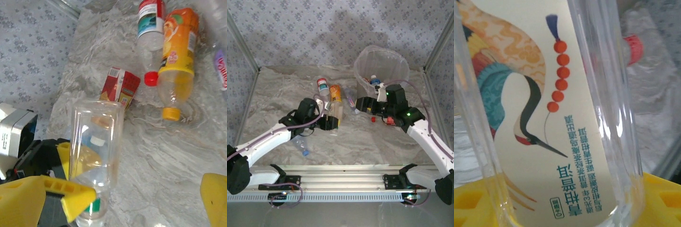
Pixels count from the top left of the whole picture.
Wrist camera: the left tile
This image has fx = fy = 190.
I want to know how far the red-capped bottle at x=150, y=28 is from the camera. 37.2 centimetres.
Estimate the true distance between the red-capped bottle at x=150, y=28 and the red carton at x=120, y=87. 13.4 centimetres.
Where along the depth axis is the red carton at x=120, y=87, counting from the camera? 39.4 centimetres.
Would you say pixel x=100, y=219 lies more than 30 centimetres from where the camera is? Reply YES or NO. NO.
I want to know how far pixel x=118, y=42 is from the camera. 53.6 centimetres.
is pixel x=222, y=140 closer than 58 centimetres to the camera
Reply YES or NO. YES.
